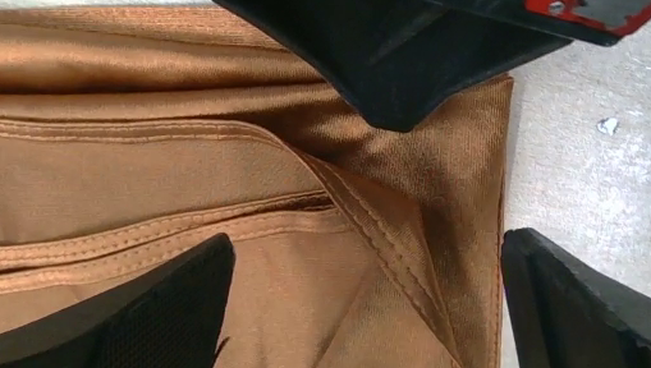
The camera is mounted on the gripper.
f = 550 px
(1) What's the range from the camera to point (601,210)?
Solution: 16.2 cm.
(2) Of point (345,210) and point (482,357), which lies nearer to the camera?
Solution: Point (345,210).
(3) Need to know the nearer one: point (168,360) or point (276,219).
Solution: Point (168,360).
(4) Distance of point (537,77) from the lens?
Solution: 15.3 cm.
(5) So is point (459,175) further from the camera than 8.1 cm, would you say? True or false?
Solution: True.
